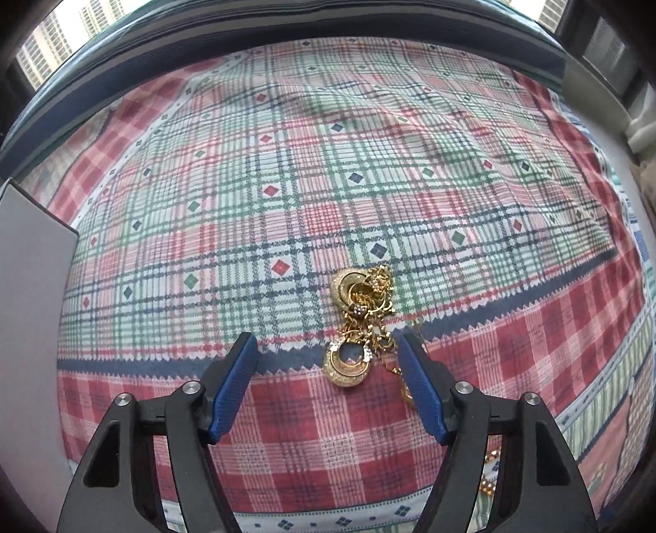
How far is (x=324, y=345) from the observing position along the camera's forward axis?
0.12 m

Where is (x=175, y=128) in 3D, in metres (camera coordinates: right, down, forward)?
(-0.134, -0.127, 0.170)

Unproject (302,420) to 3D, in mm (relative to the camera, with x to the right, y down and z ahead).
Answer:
(-11, 71, 106)

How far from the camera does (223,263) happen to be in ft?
0.43

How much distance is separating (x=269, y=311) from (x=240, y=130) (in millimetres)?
139

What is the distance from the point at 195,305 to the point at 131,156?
17.0cm

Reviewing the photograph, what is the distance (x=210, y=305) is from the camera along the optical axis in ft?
0.41

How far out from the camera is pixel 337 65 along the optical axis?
0.19 m

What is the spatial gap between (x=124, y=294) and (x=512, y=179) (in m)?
0.29

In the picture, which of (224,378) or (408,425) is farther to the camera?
(408,425)

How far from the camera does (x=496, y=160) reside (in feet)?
0.51

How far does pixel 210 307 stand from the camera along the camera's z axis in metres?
0.12

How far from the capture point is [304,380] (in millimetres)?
112

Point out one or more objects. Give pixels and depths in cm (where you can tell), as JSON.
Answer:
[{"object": "plaid cloth", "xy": [287, 185], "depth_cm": 14.6}, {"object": "dark window sill", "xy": [290, 26]}, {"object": "jewelry box", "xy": [28, 287]}]

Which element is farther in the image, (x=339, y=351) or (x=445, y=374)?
(x=339, y=351)

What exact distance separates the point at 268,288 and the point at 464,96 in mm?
262

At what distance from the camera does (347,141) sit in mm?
158

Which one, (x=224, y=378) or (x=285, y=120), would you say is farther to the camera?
(x=285, y=120)
